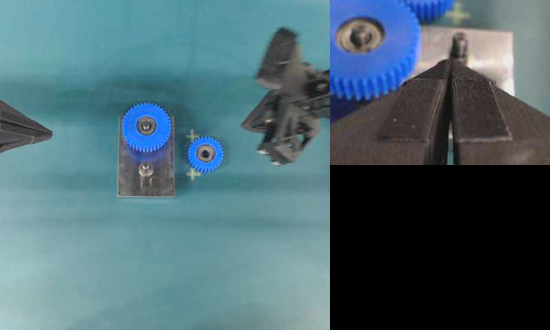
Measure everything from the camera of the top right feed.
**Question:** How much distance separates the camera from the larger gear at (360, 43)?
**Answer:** 0.354 m

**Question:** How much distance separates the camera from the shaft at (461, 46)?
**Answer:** 0.349 m

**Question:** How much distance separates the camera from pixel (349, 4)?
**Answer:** 0.369 m

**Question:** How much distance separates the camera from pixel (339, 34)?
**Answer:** 0.360 m

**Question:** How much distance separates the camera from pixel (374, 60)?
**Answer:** 0.344 m

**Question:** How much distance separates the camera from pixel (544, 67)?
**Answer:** 0.430 m

